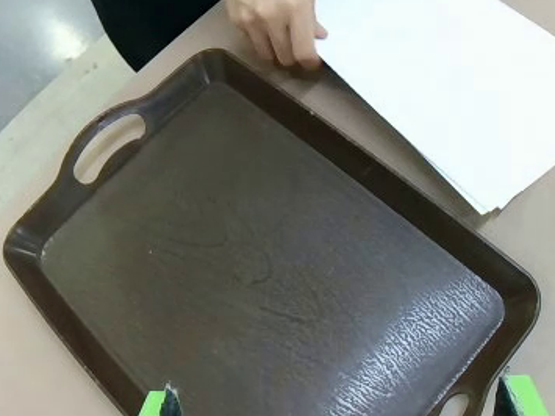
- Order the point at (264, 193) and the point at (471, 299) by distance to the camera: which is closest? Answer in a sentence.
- The nearer one is the point at (471, 299).
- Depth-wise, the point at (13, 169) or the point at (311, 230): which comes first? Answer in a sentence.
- Pretty sure it's the point at (311, 230).
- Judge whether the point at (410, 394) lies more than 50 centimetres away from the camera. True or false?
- False.
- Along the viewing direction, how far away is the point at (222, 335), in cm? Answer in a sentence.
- The camera is 44.8 centimetres from the point at (222, 335).
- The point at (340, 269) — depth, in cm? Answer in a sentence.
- It's roughly 45.5 centimetres from the lens.
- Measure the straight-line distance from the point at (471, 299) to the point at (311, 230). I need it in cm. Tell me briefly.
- Roughly 14.3 centimetres.
